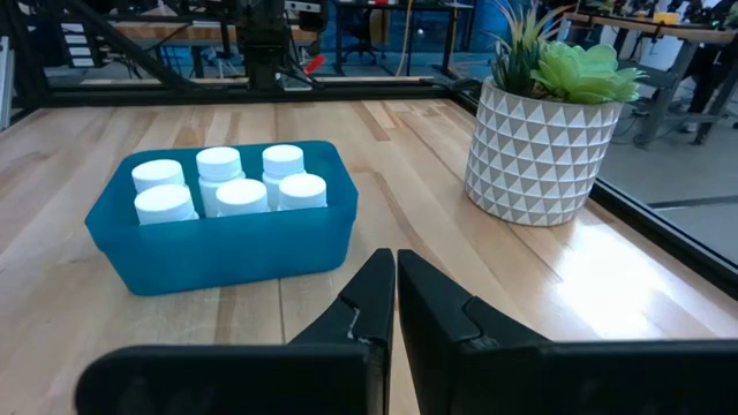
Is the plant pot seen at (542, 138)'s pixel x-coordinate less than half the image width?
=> no
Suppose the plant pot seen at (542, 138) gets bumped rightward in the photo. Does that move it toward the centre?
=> no
